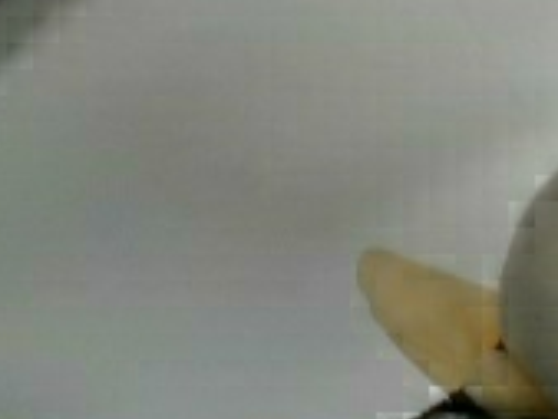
1. If I'm looking through this camera, how far away is the point at [391, 80]? [mm]
311 mm
2. Where along the depth axis is the point at [113, 173], counting from the camera? [mm]
325 mm
3. How far into the scene is the point at [226, 311], counting from the camera? [mm]
316 mm
